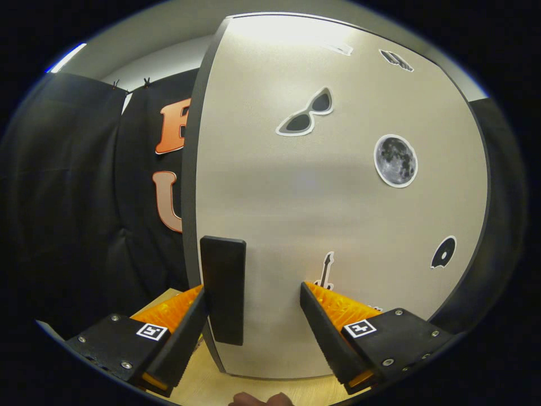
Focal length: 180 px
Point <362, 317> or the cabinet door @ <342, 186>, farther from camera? The cabinet door @ <342, 186>.
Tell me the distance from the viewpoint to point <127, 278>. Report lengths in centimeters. 68.5 cm.
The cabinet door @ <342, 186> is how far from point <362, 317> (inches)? 4.3 in.
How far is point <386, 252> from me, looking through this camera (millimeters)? 137 mm.
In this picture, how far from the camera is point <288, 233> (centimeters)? 14.3 cm.
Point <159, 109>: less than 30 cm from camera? No.
